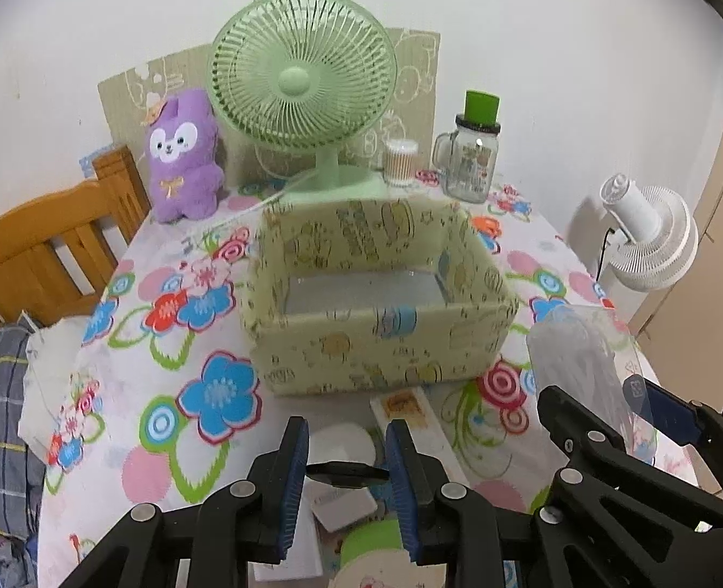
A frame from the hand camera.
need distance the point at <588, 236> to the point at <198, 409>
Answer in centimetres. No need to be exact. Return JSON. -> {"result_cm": 103}
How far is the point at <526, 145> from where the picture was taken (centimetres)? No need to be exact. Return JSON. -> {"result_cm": 61}
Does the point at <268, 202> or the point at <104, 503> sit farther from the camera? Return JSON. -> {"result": "point at <268, 202>"}
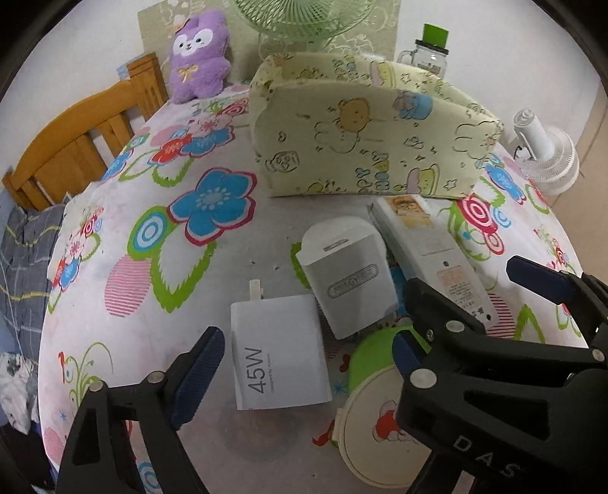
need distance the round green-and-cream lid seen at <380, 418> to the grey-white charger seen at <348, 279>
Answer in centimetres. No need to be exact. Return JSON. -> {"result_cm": 7}
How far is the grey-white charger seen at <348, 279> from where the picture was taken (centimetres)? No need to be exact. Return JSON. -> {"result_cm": 11}
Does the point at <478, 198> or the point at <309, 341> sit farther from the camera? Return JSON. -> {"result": "point at <478, 198>"}
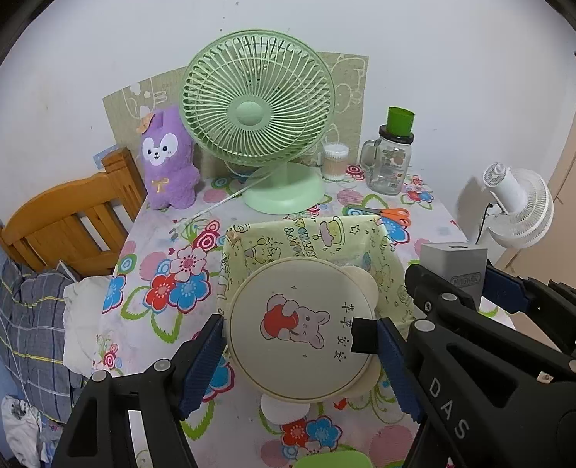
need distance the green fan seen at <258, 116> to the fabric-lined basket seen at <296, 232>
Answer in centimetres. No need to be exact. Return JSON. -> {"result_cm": 16}
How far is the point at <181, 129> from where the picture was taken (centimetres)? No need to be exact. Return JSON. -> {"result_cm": 41}
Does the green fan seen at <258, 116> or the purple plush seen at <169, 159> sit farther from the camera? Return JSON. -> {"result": "purple plush"}
